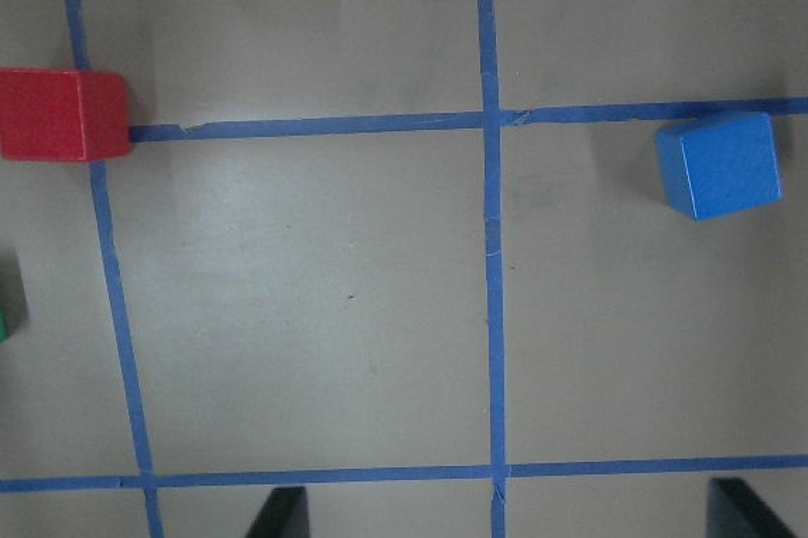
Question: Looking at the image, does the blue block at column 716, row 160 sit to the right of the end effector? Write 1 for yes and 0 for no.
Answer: 1

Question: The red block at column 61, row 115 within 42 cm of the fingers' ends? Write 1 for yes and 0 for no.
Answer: 1

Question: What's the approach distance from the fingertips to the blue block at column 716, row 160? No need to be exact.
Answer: Approximately 20 cm

